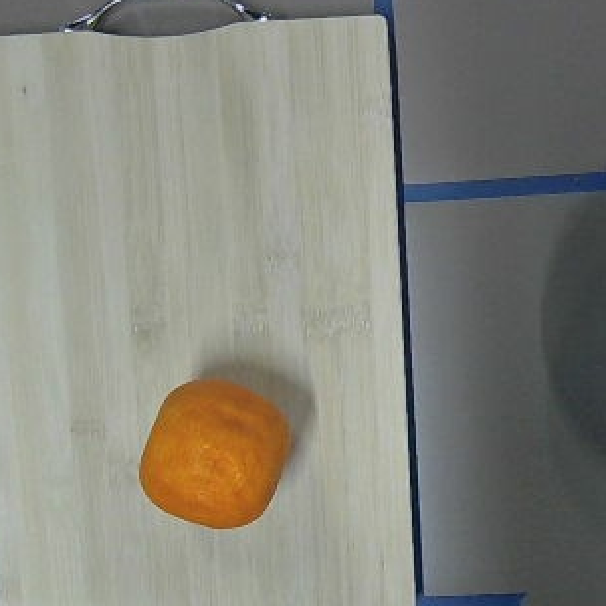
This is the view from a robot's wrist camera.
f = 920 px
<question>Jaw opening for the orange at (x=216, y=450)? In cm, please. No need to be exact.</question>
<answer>roughly 7 centimetres</answer>
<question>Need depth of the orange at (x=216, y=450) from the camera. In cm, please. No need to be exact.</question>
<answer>roughly 45 centimetres</answer>
